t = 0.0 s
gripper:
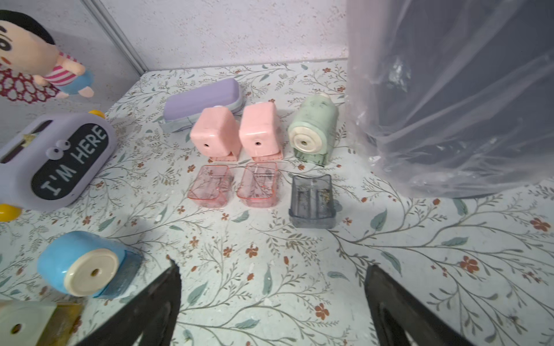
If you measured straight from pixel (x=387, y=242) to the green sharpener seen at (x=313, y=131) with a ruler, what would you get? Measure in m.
I'd say 0.156 m.
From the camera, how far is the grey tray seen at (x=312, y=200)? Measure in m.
0.285 m.
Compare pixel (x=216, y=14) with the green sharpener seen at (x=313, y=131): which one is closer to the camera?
Pretty sure it's the green sharpener seen at (x=313, y=131).
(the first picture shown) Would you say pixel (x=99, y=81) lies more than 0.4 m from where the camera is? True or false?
true
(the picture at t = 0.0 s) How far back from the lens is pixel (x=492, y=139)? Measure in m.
The camera is 0.139 m from pixel (x=492, y=139).
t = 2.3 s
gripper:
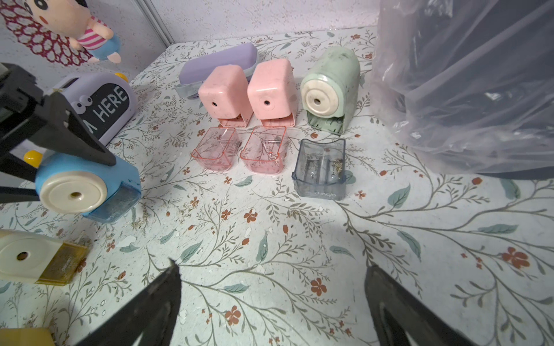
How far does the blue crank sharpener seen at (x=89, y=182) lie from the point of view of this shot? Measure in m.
0.196 m.
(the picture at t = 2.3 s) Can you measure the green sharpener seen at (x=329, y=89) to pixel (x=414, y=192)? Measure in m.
0.139 m or so.
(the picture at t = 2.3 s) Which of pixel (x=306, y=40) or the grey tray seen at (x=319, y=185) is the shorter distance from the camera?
The grey tray seen at (x=319, y=185) sits closer.
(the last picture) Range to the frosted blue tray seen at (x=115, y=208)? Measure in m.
It's roughly 0.231 m from the lens.
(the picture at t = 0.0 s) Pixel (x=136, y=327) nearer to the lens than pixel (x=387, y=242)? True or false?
true
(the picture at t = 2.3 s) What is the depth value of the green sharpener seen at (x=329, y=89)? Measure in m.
Roughly 0.213 m from the viewpoint.
